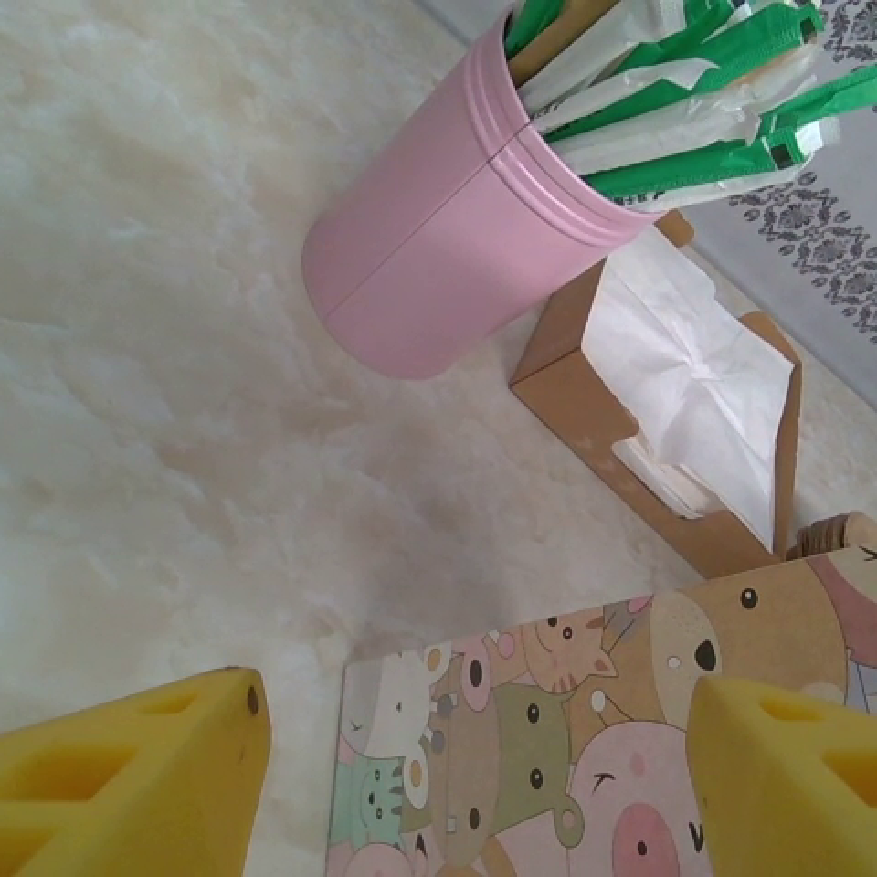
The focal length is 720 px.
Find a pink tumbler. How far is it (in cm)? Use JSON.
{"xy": [468, 223], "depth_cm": 28.9}
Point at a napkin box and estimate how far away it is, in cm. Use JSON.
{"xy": [556, 382], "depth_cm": 41.7}
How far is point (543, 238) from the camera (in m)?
0.287
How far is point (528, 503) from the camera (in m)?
0.415
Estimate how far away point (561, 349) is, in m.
0.411
